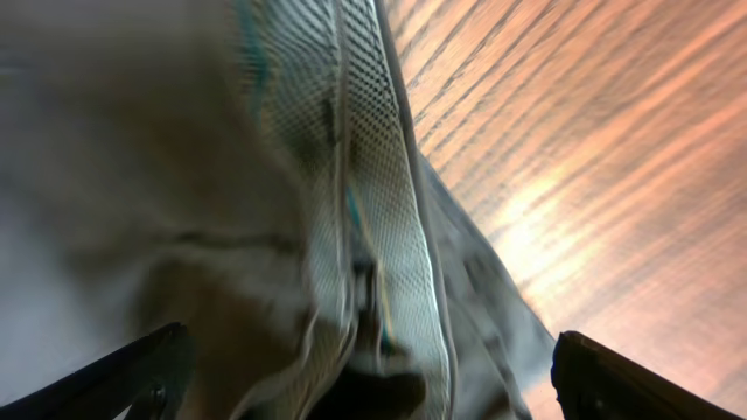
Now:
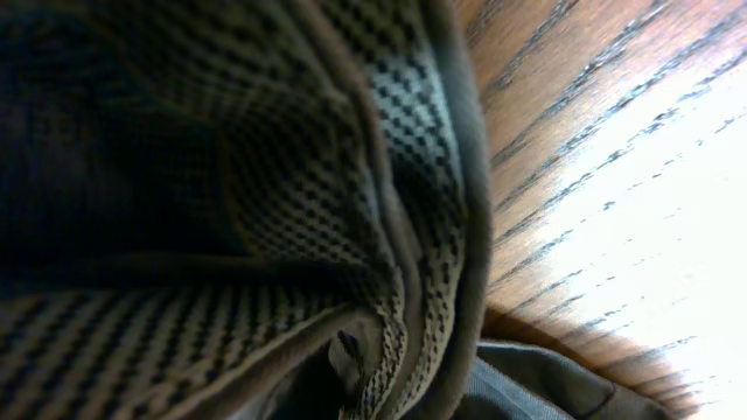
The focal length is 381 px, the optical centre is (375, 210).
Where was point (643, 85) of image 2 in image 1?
[474, 87]
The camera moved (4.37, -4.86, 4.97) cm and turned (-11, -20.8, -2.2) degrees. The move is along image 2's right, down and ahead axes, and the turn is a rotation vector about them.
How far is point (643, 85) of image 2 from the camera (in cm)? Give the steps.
Same point in image 1: (474, 87)
Lens distortion: small
With the camera's turn undone = (474, 87) rotated by (11, 20.8, 2.2) degrees = (674, -28)
Shift in y = -28 − 85 = -113 px
Pixels from centre = -28 − 210 = -238 px
Depth = (focal length × move down − pixels from centre × move ahead) ÷ shift = (381 × (-4.86) − (-238) × 4.97) ÷ (-113) = (-1851.66 − (-1182.86)) ÷ (-113) = -668.8 ÷ (-113) = 5.9 cm
